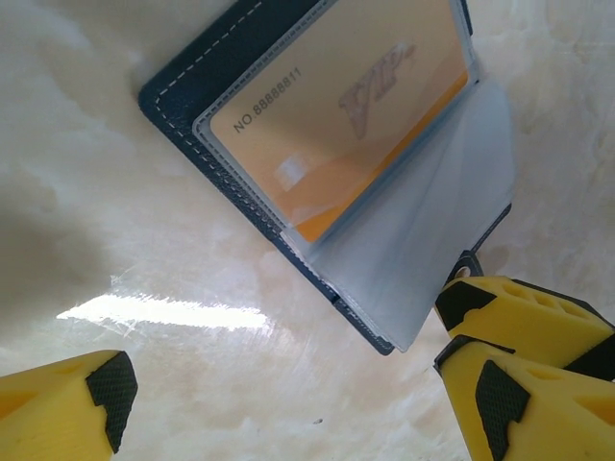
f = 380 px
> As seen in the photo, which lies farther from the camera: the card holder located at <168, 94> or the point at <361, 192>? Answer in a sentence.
Measured from the camera, the farther of the card holder located at <168, 94> and the point at <361, 192> is the point at <361, 192>.
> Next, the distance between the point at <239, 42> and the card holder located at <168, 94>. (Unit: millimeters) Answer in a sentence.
A straight line from the point at <239, 42> to the card holder located at <168, 94> would be 23 millimeters long.
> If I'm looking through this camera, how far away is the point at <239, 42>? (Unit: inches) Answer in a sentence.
From where the picture was taken, the point at <239, 42> is about 3.9 inches away.
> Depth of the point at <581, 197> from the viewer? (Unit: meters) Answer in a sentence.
Measured from the camera, the point at <581, 197> is 0.248 meters away.
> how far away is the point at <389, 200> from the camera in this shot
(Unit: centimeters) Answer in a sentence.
The point at <389, 200> appears at a camera distance of 13.2 centimeters.
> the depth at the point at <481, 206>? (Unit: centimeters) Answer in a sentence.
In camera coordinates, the point at <481, 206> has a depth of 15.8 centimeters.
